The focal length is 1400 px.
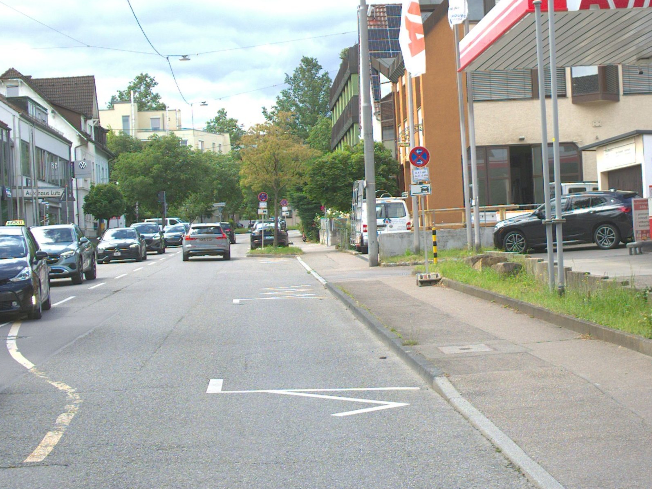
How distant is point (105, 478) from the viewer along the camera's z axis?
8569mm

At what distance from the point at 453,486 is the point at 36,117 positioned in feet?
231

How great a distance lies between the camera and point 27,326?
21782mm

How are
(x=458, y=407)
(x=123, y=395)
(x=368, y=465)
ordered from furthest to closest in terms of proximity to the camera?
(x=123, y=395), (x=458, y=407), (x=368, y=465)

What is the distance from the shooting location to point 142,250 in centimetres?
5745

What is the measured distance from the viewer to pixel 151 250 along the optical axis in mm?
57504

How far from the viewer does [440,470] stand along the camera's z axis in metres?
8.79

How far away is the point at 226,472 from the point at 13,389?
5208 millimetres

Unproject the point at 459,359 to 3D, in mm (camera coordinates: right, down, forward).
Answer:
(1353, 1156, 14148)

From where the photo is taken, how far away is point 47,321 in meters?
22.9

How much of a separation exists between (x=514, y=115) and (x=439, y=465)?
42894 mm

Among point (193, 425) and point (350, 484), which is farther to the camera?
point (193, 425)

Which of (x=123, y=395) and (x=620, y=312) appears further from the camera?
(x=620, y=312)

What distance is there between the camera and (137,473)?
345 inches

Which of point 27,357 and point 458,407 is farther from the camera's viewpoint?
point 27,357

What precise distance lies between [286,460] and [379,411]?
242cm

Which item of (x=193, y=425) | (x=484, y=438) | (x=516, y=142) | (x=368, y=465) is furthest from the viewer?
(x=516, y=142)

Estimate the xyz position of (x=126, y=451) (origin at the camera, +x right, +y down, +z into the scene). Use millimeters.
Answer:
(-1353, 1398, 9537)

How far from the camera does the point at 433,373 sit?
13.3 metres

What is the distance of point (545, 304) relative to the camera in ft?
61.3

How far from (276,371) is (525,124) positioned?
37.6m

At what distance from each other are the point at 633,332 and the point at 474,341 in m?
2.43

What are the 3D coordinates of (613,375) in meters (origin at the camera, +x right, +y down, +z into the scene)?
(2.49, 1.12, 12.09)
